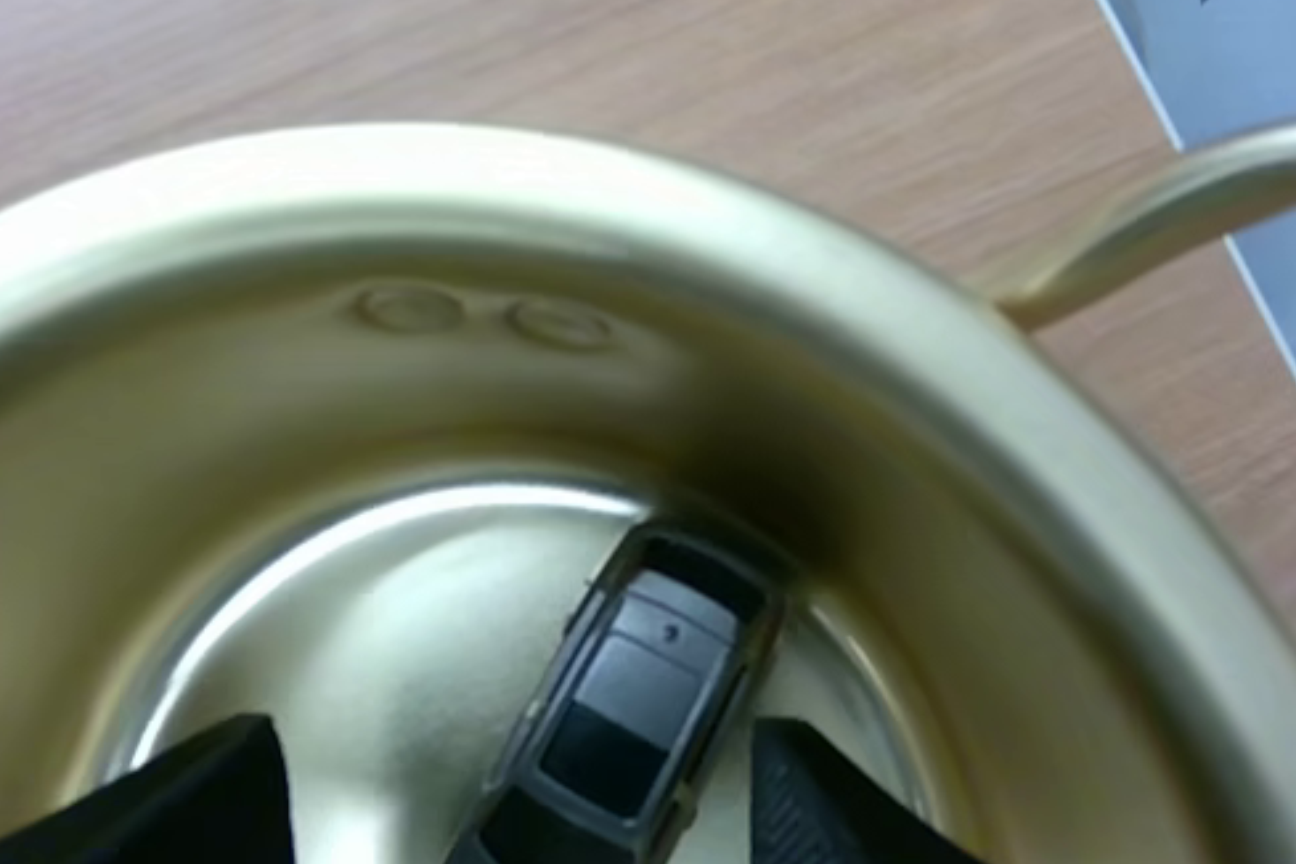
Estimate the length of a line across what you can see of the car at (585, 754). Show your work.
Real size ≈ 2.3 cm
Edges: (520, 720), (696, 812)
Size in the image = sqrt((696 - 520)^2 + (812 - 720)^2) = 199 px
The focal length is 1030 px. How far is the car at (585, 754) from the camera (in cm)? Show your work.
Depth = focal length * real size / size in the image = 1030 * 2.3 / 199 = 11.9 cm
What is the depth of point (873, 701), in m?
0.133
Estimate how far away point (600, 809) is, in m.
0.115
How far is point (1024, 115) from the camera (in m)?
0.136
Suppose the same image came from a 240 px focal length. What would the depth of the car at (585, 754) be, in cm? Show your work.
Depth = focal length * real size / size in the image = 240 * 2.3 / 199 = 2.8 cm
